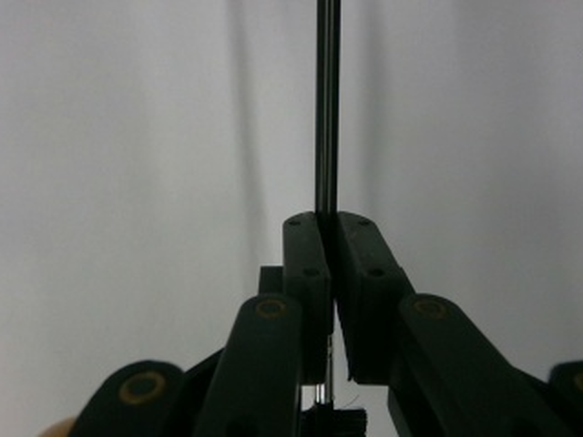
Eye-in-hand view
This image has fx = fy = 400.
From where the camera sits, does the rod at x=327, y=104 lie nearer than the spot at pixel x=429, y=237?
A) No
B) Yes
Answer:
B
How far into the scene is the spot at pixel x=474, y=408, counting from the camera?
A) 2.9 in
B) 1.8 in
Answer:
B
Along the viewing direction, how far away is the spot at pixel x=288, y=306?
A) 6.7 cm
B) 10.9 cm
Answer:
A
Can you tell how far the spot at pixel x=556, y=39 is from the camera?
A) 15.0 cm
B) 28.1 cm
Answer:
A
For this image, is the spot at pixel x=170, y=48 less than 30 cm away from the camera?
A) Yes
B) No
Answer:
A
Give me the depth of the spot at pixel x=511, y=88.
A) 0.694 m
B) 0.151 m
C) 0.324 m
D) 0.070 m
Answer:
B
